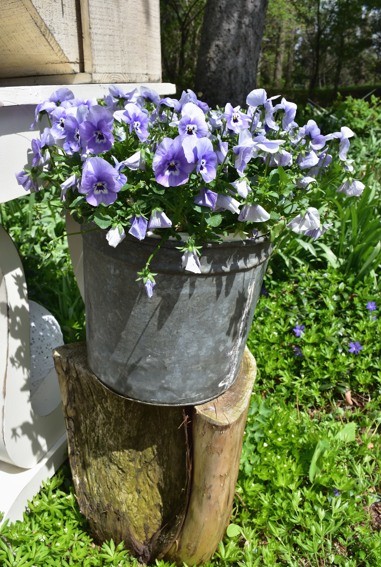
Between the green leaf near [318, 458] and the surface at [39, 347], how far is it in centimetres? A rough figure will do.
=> 66
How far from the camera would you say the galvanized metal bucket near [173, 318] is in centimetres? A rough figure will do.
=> 67
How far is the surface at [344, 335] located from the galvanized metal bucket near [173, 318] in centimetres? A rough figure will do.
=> 77
